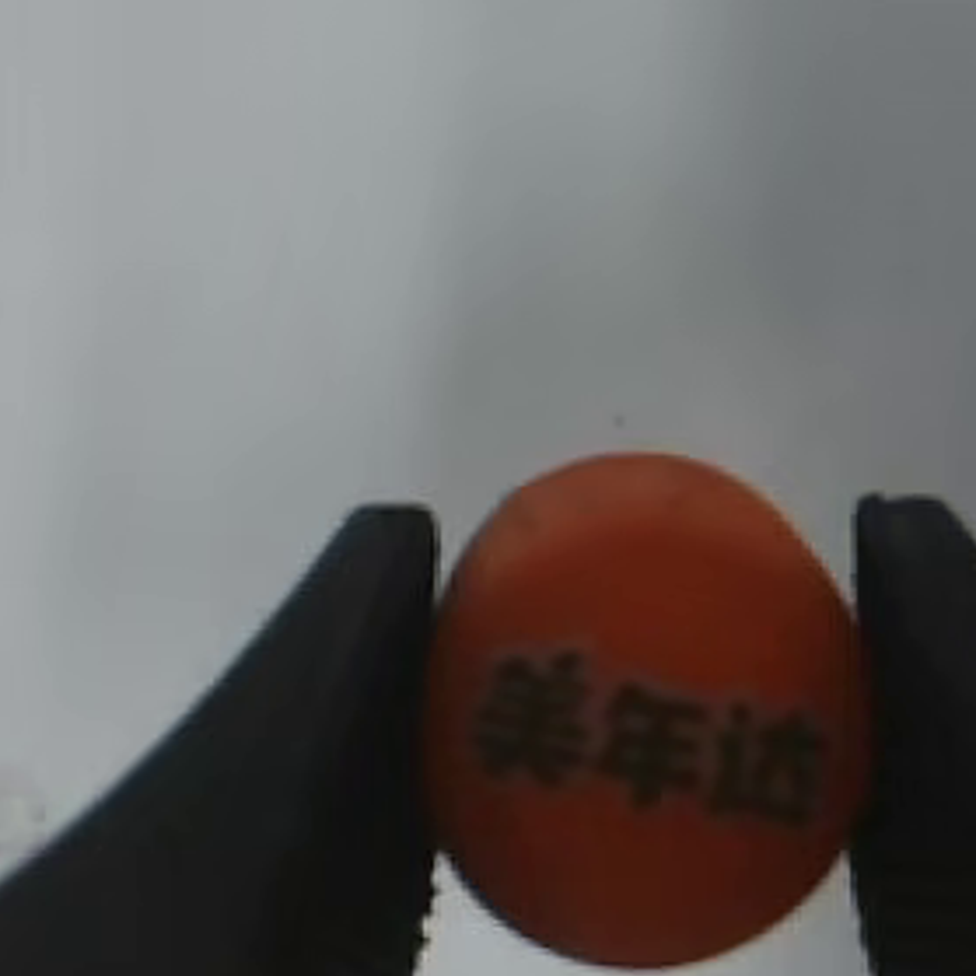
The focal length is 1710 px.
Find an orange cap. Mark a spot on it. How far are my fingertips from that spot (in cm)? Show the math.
Where the fingertips would meet: pixel (652, 641), depth ~ 12.1 cm
Orange cap: pixel (648, 732), depth ~ 9.7 cm
Forward = object depth - fingertip depth = 9.7 - 12.1 = -2.4 cm
Right of the fingertips ~ 0.0 cm
Down from the fingertips ~ 0.0 cm
Total distance = sqrt(forward**2 + right**2 + down**2) = sqrt((-2.4)**2 + 0.0**2 + 0.0**2) = 2.4 cm
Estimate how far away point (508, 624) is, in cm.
10.0
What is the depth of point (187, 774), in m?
0.084
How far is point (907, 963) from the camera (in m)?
0.100
